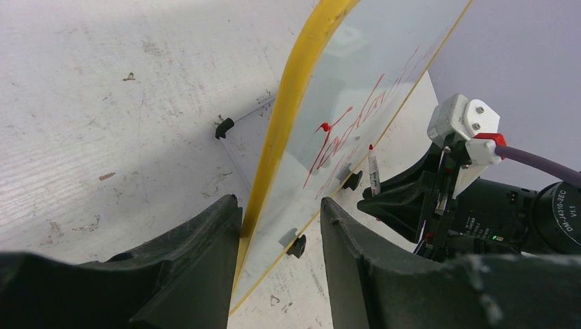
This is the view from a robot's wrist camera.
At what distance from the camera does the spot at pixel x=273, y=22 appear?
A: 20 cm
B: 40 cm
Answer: B: 40 cm
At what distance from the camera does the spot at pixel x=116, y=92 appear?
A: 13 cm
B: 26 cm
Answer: B: 26 cm
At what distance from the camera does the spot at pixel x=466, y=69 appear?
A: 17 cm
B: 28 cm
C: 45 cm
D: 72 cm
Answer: D: 72 cm
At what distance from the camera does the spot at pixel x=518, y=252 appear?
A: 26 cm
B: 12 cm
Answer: A: 26 cm
